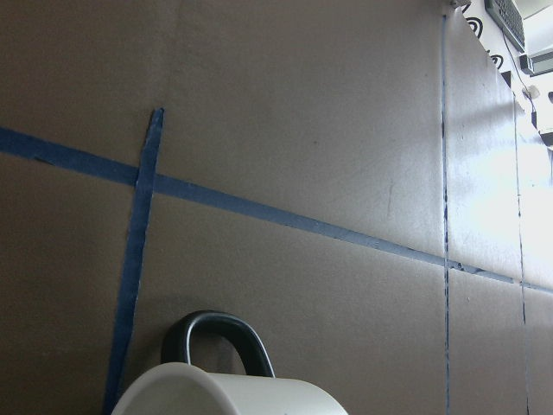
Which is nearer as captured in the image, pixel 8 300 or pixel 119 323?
pixel 8 300

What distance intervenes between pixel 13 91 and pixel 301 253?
19.5 cm

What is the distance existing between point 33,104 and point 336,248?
22.7cm

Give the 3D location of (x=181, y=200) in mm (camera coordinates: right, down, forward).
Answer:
(-52, -5, 218)

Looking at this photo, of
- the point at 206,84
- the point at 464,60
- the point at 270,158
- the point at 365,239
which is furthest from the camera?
the point at 464,60

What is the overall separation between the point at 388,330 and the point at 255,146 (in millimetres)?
219

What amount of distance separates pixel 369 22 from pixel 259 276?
283 millimetres

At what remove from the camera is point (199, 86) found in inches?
9.17

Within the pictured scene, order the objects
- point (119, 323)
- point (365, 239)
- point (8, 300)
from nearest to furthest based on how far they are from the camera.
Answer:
point (8, 300) < point (119, 323) < point (365, 239)

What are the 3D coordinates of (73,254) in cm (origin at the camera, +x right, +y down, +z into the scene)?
(-8.9, 2.0, 17.4)

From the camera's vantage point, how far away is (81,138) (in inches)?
7.14

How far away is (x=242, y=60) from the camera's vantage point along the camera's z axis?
261mm

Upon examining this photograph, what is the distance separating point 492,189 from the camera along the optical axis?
2.150 ft

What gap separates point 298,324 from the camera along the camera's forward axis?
0.916 feet

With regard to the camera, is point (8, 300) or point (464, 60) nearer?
point (8, 300)

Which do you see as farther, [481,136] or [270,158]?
[481,136]

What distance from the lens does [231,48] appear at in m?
0.255

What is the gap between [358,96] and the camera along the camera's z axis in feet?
1.198

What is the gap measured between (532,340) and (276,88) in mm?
784

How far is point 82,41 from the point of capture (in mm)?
185

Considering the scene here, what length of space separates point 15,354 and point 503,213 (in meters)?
0.730

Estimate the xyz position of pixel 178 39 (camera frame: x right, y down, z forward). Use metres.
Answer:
(-0.055, -0.095, 0.225)

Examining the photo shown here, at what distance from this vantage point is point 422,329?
421 mm
